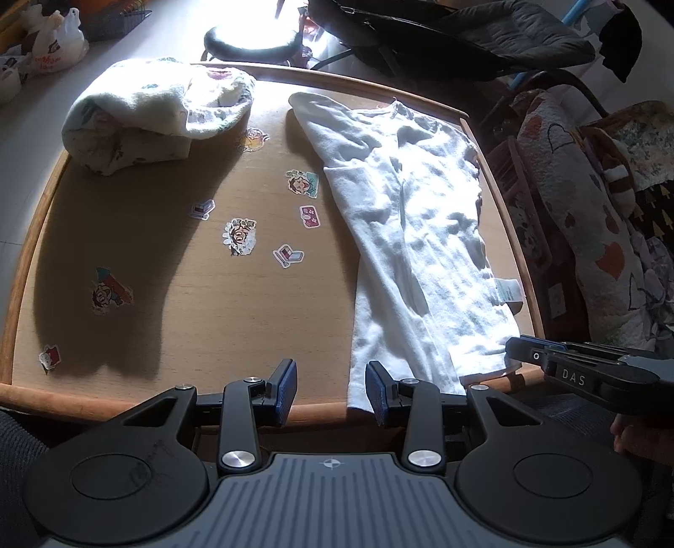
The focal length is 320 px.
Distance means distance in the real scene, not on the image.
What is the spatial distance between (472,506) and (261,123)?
1.053 feet

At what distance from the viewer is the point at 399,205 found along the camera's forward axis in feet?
0.821

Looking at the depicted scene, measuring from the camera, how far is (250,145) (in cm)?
25.8

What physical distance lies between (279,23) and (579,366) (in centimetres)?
117.1

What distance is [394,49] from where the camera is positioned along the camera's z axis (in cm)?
57.6

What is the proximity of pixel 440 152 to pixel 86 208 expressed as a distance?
0.366 metres

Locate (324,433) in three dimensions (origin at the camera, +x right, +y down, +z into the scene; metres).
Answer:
(-0.005, 0.091, 0.191)

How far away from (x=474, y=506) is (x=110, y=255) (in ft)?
0.807

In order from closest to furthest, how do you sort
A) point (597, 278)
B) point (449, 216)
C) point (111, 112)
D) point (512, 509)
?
1. point (512, 509)
2. point (111, 112)
3. point (449, 216)
4. point (597, 278)

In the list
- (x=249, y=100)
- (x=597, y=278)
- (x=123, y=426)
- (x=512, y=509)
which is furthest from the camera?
(x=597, y=278)

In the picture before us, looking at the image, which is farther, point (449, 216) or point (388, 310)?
point (449, 216)

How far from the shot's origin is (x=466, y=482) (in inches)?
1.96

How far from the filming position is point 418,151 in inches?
12.60

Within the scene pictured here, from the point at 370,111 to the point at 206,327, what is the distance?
0.293 metres

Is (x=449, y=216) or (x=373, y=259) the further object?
(x=449, y=216)

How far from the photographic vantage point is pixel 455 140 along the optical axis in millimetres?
341

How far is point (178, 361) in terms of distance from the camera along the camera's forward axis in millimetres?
180

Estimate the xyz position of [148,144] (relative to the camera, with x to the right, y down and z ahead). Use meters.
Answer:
(-0.149, -0.120, 0.204)

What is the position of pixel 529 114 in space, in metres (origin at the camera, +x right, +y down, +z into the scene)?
(0.737, -0.664, 0.871)

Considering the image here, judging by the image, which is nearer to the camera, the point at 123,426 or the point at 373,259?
the point at 123,426

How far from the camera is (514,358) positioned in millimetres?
233

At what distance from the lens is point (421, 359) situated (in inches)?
8.21

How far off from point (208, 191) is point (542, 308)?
43.94 inches
